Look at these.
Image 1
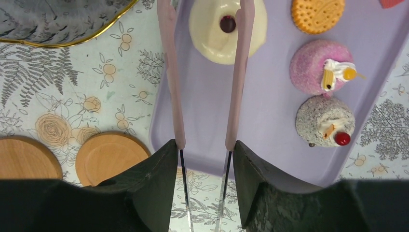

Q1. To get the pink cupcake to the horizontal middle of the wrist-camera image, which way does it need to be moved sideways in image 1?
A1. left

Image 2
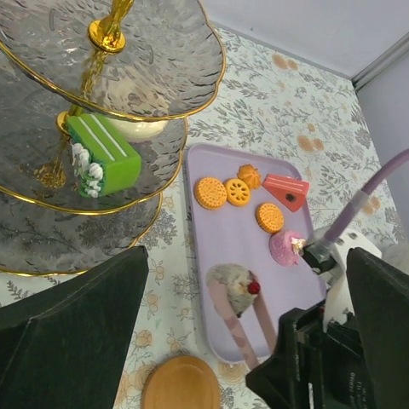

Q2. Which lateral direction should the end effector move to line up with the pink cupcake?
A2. right

